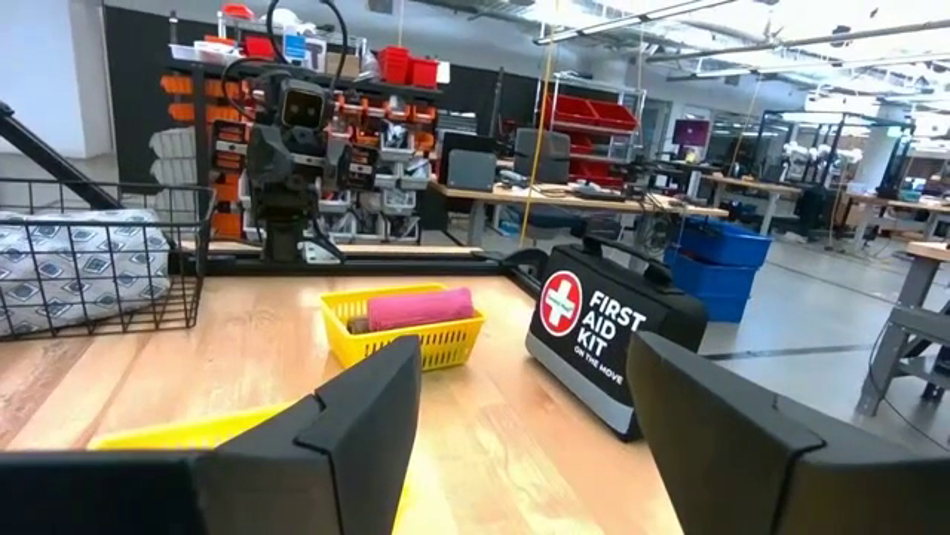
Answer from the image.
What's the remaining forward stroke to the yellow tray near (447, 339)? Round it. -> Around 0.34 m
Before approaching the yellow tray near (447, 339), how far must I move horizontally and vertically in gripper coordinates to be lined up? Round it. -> Left 0.04 m / down 0.18 m
